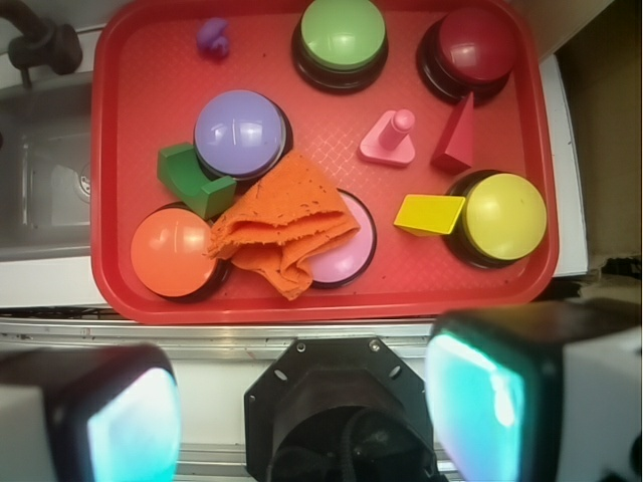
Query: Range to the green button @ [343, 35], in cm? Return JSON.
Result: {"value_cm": 27.3}
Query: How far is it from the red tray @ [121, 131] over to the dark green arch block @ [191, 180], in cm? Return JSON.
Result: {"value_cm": 10.0}
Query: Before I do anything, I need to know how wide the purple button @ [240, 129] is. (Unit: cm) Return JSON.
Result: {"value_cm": 7.5}
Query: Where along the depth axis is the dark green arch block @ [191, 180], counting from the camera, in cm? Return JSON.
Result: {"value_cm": 27.6}
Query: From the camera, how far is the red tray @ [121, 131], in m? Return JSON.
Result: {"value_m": 0.305}
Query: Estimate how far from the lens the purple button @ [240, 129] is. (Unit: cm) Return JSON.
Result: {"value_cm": 26.1}
